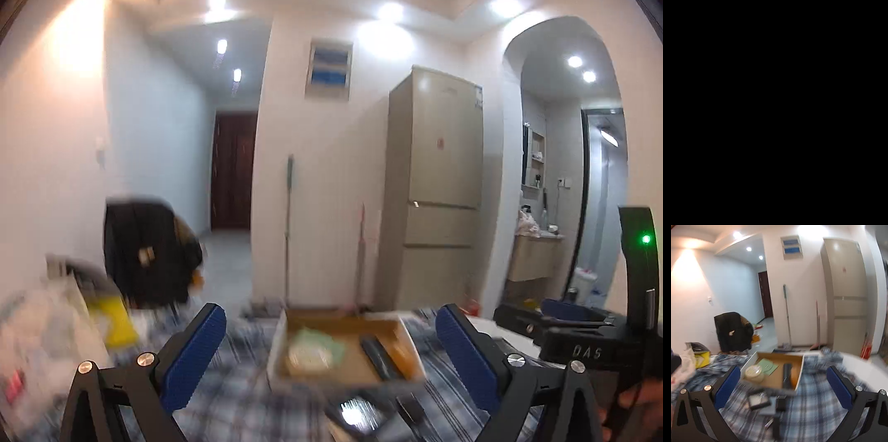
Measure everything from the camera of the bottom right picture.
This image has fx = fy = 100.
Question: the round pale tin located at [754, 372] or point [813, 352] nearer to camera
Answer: The round pale tin located at [754, 372] is in front.

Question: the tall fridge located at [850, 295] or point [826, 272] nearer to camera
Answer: The tall fridge located at [850, 295] is in front.

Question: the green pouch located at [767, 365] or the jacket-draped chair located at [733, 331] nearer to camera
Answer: The green pouch is in front.

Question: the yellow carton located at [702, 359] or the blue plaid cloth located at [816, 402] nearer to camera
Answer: The blue plaid cloth is in front.

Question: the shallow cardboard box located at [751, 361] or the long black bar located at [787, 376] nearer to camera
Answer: The long black bar is in front.

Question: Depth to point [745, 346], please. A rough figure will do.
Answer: That's 1.67 metres.

